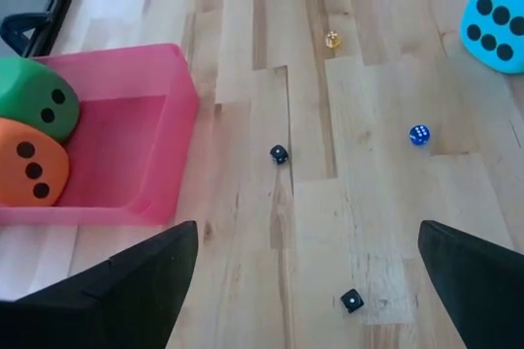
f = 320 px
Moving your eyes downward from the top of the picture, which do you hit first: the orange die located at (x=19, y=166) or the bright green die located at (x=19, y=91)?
the bright green die
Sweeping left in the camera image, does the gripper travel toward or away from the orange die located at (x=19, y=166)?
toward
